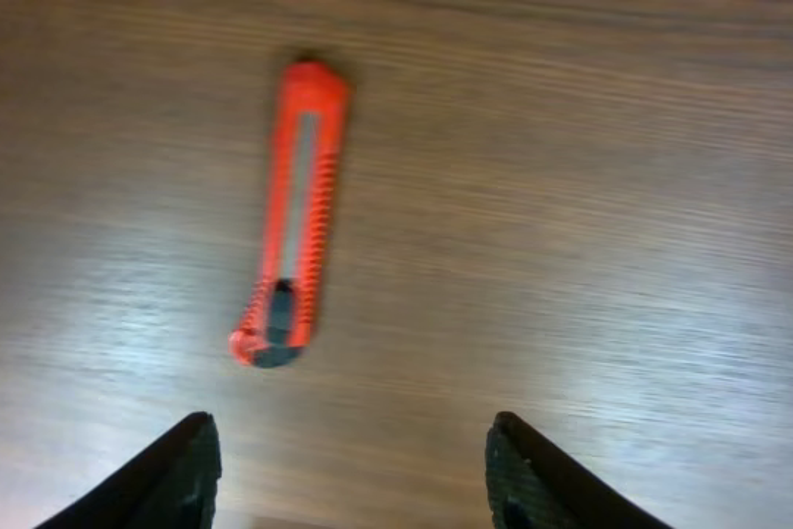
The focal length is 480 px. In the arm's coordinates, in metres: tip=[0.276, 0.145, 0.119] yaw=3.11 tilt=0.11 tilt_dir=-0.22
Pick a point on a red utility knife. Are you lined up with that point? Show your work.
Red utility knife: at (270, 337)
Spot straight below the gripper: (388, 219)
Gap right in the picture ~ -0.054 m
Gap up in the picture ~ -0.058 m
Picture right, in the arm's axes = (cos(yaw), sin(yaw)) = (cos(3.11), sin(3.11)) = (-1.000, 0.032)
Picture up, in the arm's axes = (-sin(yaw), cos(yaw)) = (-0.032, -1.000)
Move = gap right * picture right + gap up * picture up = -0.054 * (-1.000, 0.032) + (-0.058) * (-0.032, -1.000) = (0.056, 0.056) m
Target = tip + move = (0.276, 0.145) + (0.056, 0.056) = (0.332, 0.201) m
Length of the move = sqrt(0.056**2 + 0.056**2) = 0.079 m
Lined up (within 0.02 m)? 0.079 >= 0.02, so no
